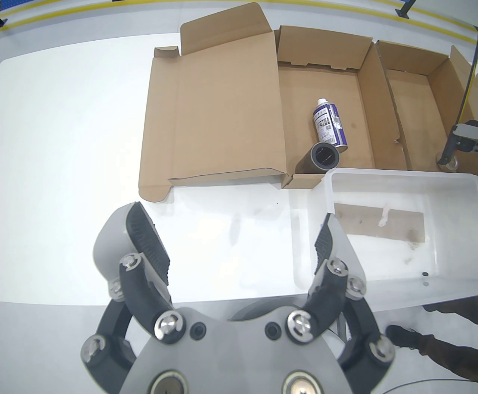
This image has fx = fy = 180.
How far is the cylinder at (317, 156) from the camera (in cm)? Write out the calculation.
Actual size ≈ 5.1 cm
Edges: (317, 143), (317, 174)
Size in pixels = 174 - 143 = 31 px
Depth = focal length · actual size / size in pixels = 180 · 5.1 / 31 = 29.6 cm
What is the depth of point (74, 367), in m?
0.28
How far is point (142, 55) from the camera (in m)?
0.40
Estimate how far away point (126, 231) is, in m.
0.09
